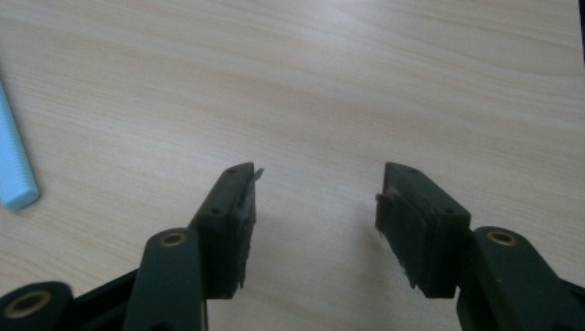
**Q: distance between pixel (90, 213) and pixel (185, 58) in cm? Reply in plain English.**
The distance of pixel (90, 213) from pixel (185, 58) is about 9.0 cm.

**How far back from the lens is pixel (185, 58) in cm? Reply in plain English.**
The camera's distance to pixel (185, 58) comes out to 16.2 cm.

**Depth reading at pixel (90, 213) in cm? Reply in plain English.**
The camera sees pixel (90, 213) at a depth of 12.7 cm.

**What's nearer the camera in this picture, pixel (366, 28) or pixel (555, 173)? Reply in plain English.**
From the camera's viewpoint, the closer of pixel (366, 28) and pixel (555, 173) is pixel (555, 173).

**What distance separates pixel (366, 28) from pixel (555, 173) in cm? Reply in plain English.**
The actual distance between pixel (366, 28) and pixel (555, 173) is close to 12.1 cm.

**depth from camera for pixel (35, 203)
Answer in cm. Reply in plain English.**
The estimated depth of pixel (35, 203) from the camera is 12.8 cm.

